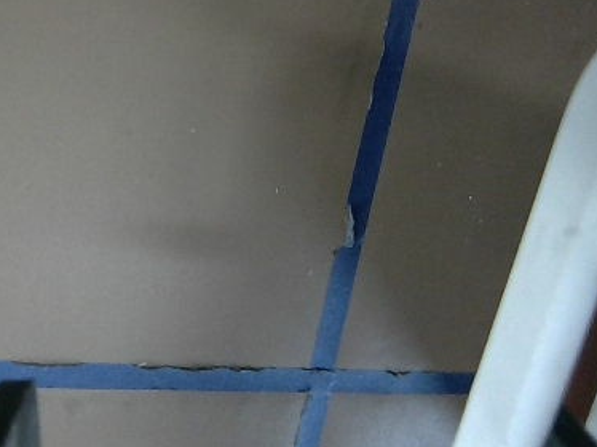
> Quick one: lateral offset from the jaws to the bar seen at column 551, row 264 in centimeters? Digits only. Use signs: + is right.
4.6
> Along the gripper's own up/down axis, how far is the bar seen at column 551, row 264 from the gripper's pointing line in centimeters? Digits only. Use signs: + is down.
-3.8
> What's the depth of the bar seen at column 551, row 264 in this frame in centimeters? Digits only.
12.3
